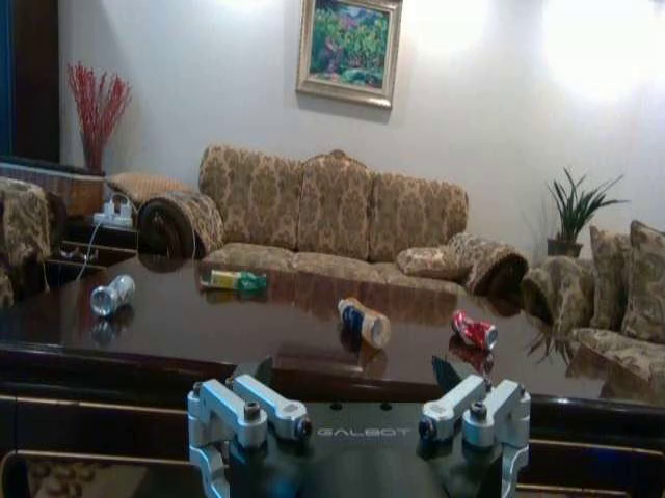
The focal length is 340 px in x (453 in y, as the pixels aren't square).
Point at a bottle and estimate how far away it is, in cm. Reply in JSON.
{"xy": [366, 322], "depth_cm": 89.1}
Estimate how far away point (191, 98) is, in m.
2.696
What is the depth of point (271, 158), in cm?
253.7
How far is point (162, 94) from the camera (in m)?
2.675
